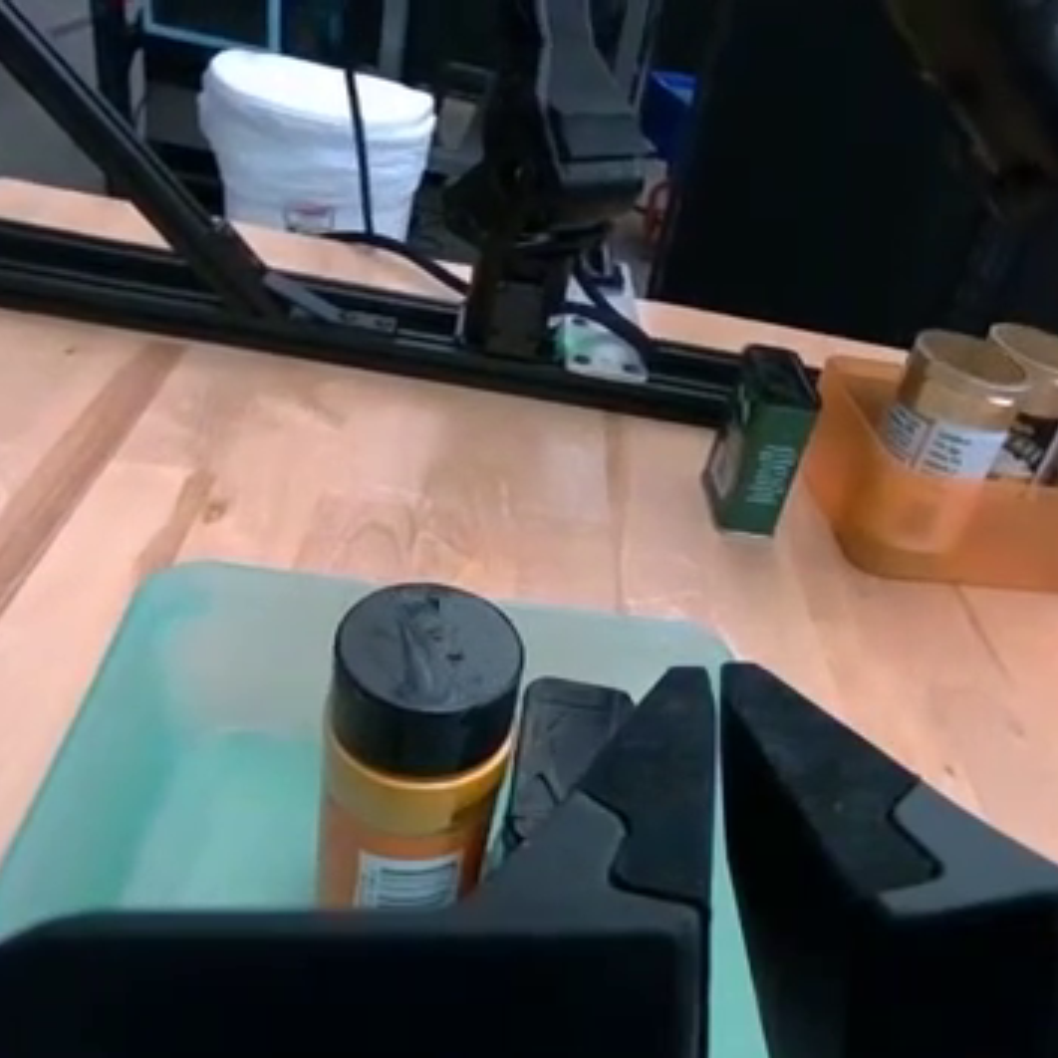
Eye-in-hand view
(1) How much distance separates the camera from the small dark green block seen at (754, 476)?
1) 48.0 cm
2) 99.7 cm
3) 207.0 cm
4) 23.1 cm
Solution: 1
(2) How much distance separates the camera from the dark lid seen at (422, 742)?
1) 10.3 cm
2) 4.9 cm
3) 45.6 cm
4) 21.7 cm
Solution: 4
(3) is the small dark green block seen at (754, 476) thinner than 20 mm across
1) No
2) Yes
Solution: 1
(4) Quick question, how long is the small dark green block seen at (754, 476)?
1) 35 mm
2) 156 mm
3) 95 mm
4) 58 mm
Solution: 3
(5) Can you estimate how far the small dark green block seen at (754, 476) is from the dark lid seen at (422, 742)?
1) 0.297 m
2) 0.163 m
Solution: 1
